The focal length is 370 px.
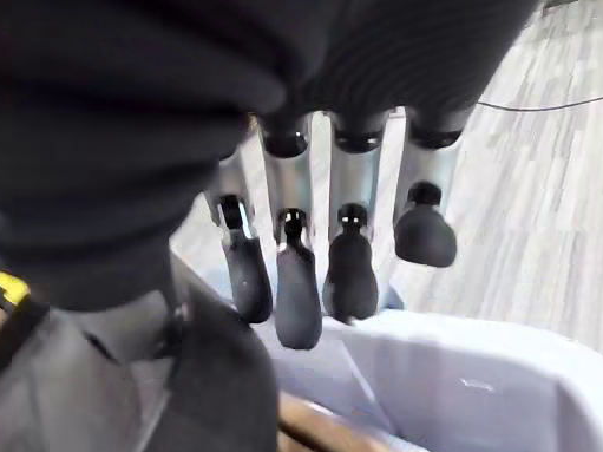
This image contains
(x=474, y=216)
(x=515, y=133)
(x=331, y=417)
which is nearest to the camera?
(x=331, y=417)

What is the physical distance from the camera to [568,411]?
6.05 inches

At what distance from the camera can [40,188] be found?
56mm

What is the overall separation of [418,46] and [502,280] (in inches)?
28.85

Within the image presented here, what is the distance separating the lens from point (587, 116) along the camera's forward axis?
93.6cm

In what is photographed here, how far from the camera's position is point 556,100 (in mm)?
1013

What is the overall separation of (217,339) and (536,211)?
2.802 feet

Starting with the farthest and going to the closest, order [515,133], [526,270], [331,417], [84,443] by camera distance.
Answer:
[515,133], [526,270], [331,417], [84,443]

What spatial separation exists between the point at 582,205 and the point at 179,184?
0.90 metres

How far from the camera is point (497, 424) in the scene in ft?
0.63

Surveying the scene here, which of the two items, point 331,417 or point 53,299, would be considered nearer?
point 53,299

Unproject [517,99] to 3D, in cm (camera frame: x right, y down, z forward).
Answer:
(59.1, -34.1, 107.8)

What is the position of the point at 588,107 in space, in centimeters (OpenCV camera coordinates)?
(69.8, -28.4, 95.7)

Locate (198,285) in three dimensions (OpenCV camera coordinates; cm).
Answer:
(-3.2, 1.9, 11.5)

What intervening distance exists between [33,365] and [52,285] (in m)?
0.05

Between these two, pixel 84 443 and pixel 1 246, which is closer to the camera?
pixel 1 246

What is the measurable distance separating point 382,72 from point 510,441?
20.6 centimetres

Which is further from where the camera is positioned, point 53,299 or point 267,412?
point 267,412

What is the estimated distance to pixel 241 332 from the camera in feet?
0.38

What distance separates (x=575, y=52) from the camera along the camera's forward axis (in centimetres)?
113.7

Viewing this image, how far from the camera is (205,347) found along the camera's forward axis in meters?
0.10

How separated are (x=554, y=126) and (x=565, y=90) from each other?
0.16 meters

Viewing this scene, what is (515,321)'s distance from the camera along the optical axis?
0.64 meters
